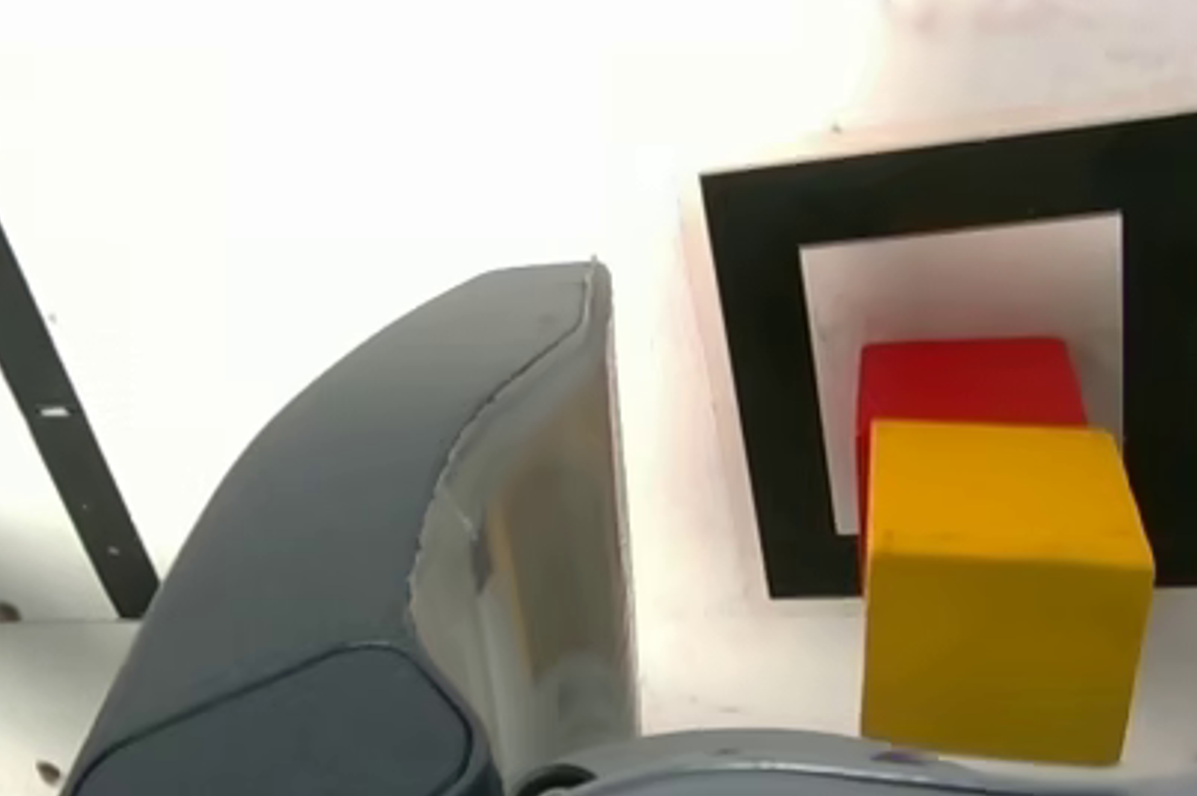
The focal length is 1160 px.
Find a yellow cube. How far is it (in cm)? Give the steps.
Pixel: (1005, 556)
Endpoints: (864, 585), (1149, 600)
Size in pixels = √((1149 − 864)² + (600 − 585)²) = 285 px
Real size ≈ 4.2 cm
Depth = focal length × real size / size in pixels = 1160 × 4.2 / 285 = 17.1 cm
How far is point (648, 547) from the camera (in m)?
0.281
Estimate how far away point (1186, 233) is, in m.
0.219
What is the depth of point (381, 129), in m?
0.246
